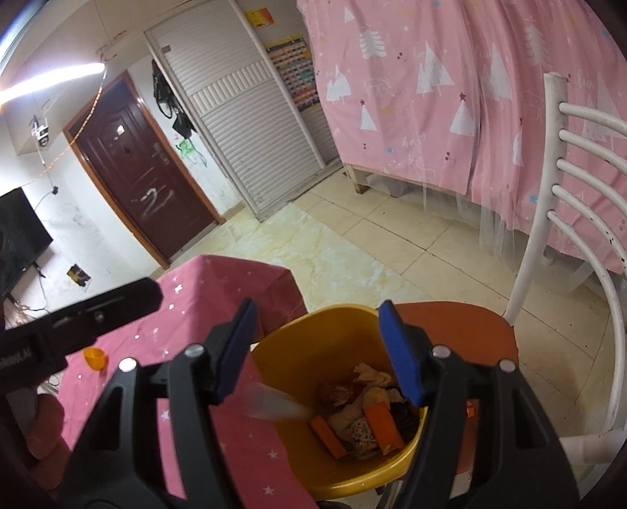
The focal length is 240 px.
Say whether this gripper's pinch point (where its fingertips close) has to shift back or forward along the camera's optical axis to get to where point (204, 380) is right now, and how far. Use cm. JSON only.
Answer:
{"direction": "back", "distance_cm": 6.4}

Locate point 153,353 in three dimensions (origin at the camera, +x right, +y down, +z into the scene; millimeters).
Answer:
(-181, 117, 201)

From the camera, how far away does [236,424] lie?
160 millimetres

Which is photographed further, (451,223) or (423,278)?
(451,223)

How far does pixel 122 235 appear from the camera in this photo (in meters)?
1.930

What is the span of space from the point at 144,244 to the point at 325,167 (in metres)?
2.029

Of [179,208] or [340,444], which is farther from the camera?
[179,208]

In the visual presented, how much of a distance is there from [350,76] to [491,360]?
132.5cm

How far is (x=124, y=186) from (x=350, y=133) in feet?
7.258

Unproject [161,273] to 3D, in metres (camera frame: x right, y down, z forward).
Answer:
(-1.748, 0.292, 2.283)

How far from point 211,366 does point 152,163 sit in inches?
101.31

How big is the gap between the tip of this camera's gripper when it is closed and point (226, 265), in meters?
0.254

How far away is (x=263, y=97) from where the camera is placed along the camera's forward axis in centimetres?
159.3

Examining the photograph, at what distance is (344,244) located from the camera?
1.384 m

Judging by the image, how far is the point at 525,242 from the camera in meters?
0.707

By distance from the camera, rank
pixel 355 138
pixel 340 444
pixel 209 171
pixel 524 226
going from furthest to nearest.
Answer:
pixel 209 171
pixel 355 138
pixel 524 226
pixel 340 444

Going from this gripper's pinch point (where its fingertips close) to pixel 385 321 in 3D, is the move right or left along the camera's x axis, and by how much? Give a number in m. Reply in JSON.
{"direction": "right", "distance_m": 0.030}

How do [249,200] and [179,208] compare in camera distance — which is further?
[179,208]

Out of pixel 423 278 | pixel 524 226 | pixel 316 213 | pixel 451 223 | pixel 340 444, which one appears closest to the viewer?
pixel 340 444

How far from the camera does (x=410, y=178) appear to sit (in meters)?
1.125

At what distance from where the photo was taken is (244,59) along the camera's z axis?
1.378m

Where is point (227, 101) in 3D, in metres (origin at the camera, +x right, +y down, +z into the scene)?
(-0.676, -1.093, 1.483)

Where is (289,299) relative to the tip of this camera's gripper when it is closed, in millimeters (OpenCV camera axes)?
(-55, 65, 328)

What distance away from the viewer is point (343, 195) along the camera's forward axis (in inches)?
70.69

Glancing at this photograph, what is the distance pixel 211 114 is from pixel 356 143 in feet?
3.579

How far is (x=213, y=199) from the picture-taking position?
7.667 ft

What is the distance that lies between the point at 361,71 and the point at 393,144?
0.421 metres
